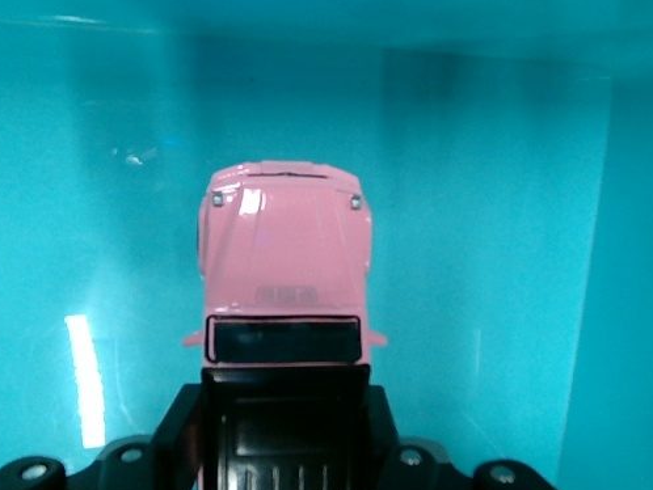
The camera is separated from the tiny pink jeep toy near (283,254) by 151mm.
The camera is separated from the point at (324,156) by 204mm.
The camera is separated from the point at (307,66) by 193mm.
